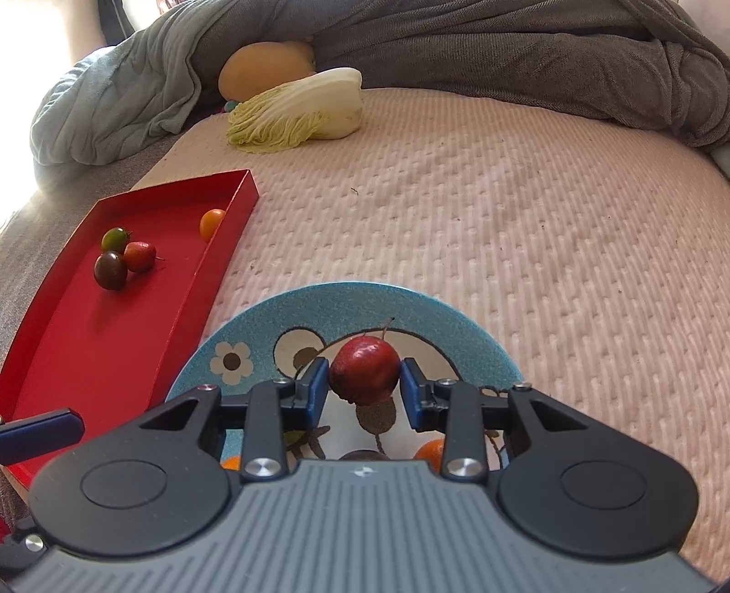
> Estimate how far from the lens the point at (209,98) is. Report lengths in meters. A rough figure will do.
Approximately 0.54 m.
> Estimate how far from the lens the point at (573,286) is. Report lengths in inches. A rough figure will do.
8 in or so.
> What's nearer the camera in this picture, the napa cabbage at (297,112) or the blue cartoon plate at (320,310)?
Looks like the blue cartoon plate.
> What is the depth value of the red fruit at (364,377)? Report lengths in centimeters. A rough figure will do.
Estimated at 13 cm.
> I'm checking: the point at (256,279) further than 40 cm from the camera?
No.
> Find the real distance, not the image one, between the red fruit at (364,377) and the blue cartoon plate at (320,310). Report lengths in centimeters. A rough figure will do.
They're about 8 cm apart.
